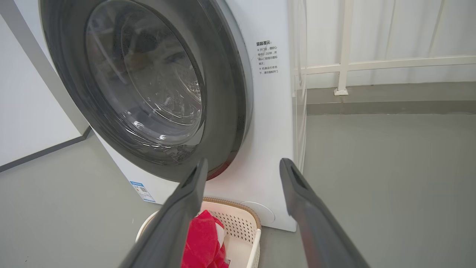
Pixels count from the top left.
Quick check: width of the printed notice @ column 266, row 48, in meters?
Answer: Around 0.031 meters, I'd say.
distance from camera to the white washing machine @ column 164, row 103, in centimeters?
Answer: Its depth is about 46.5 centimeters.
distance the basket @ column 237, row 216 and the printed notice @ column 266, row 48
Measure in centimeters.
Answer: 40.9 centimeters or so.
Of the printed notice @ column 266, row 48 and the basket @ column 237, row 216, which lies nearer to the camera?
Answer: The nearer one is the printed notice.
